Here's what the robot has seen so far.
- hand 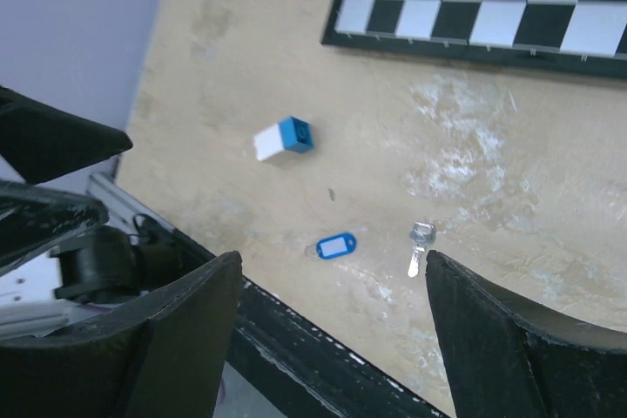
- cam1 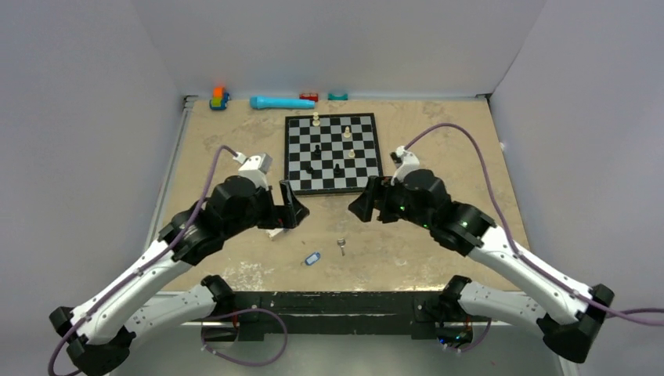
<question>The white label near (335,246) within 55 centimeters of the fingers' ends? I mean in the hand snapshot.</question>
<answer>Yes.</answer>
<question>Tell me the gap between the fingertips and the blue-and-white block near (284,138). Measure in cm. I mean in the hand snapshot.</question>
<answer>29.1 centimeters.</answer>
